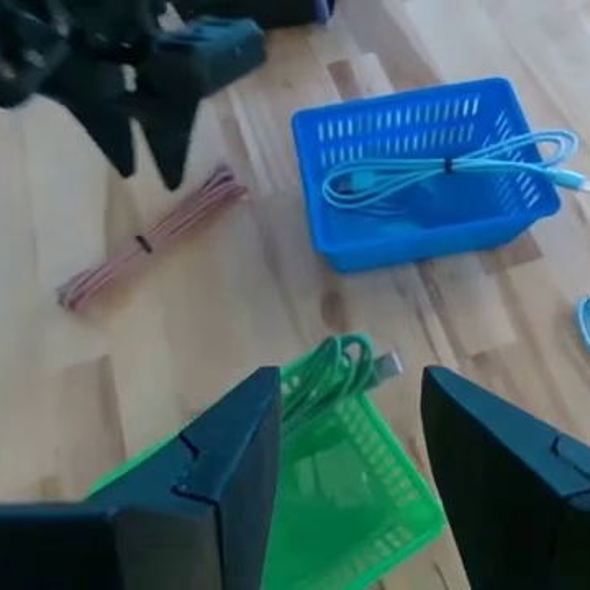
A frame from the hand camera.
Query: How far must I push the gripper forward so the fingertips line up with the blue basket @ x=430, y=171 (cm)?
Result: 27.9
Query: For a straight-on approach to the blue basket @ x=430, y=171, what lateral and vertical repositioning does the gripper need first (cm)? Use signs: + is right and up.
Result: (+7.3, +0.8)
